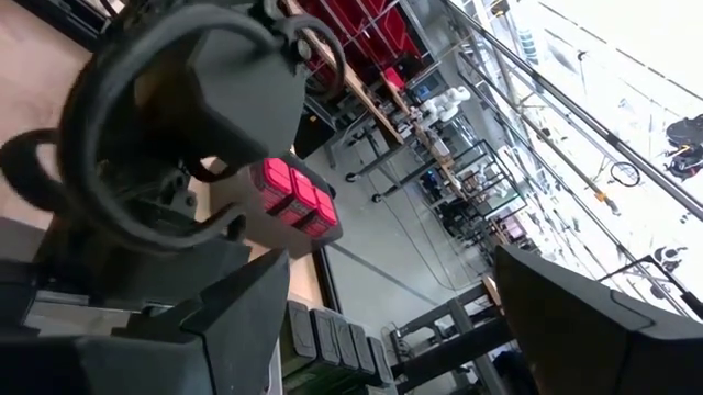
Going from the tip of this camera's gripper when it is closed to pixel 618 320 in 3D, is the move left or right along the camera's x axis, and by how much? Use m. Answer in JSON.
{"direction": "right", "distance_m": 0.035}

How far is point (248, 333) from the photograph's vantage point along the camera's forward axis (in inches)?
3.03

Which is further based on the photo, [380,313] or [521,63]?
[521,63]

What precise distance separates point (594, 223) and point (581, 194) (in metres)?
0.393

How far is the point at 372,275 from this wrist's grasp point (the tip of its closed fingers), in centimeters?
292.7

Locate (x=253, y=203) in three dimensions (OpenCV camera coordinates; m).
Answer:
(-0.126, 0.006, 0.444)

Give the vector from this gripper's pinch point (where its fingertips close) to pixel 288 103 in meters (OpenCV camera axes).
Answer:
(-0.043, -0.065, 0.063)

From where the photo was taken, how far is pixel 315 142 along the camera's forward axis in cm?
259.5

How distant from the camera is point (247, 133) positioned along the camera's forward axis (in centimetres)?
15.3

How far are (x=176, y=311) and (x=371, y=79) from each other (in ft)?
13.593

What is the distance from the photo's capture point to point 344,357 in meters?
0.367

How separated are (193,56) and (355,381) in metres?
0.360

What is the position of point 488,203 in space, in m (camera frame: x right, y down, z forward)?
(1.907, 0.065, 5.061)

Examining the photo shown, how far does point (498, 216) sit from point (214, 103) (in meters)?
5.360

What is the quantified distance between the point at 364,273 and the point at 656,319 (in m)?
2.835

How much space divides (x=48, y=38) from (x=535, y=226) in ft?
17.518

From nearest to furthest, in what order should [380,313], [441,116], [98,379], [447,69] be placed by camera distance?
1. [98,379]
2. [380,313]
3. [441,116]
4. [447,69]

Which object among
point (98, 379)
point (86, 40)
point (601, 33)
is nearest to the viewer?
point (98, 379)

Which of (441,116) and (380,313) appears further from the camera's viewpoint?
(441,116)

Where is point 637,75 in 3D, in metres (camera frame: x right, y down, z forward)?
(2.944, -1.289, 3.656)

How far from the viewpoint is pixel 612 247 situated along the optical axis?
4.411 meters

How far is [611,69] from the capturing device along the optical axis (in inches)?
154.25

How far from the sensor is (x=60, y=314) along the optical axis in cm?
25.0

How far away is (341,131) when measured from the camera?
3.808m

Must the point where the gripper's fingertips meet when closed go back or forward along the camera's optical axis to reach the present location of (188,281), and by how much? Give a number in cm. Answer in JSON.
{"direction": "forward", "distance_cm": 4.7}

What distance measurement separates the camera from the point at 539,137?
4822mm

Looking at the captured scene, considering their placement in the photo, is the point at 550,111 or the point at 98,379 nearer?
the point at 98,379
